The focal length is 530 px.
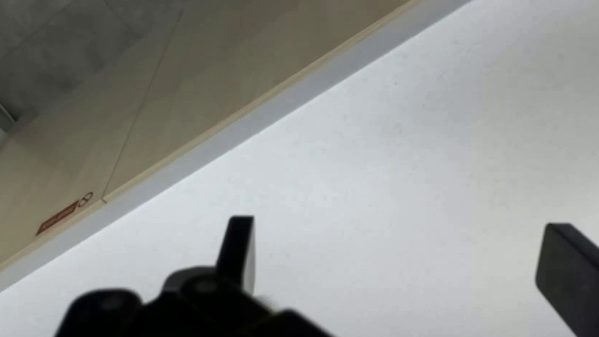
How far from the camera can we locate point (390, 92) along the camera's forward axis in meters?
0.42

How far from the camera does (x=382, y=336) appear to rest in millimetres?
595

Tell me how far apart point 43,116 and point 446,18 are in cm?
106.6

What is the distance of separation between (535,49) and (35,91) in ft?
4.44

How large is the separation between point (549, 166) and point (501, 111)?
0.08 meters

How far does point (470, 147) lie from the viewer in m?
0.45

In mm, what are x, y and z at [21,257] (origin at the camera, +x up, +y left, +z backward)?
(-92, 290, -551)

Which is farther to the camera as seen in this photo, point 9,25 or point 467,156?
point 9,25

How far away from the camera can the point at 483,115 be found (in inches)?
16.87

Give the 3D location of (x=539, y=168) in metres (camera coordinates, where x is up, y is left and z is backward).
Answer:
(0.000, -0.209, -0.462)

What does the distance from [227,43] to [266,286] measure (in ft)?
1.14

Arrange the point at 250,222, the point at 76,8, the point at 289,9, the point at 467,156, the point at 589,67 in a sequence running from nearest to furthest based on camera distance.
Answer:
the point at 250,222 → the point at 589,67 → the point at 467,156 → the point at 289,9 → the point at 76,8

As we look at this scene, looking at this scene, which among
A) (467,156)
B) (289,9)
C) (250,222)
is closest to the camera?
(250,222)

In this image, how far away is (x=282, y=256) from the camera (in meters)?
0.51

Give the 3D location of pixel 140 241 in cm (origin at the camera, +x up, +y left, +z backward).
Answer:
(-6.9, 14.9, -49.7)

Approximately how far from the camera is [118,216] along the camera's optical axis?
0.48 metres

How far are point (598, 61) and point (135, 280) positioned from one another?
0.45 m

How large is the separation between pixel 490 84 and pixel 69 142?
2.299ft

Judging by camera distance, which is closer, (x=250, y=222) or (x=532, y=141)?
(x=250, y=222)

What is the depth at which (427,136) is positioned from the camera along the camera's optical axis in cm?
43.9

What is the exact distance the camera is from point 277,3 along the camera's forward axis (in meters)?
0.71

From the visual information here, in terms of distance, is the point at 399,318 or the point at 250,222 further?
the point at 399,318

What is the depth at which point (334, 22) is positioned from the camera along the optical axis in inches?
20.91
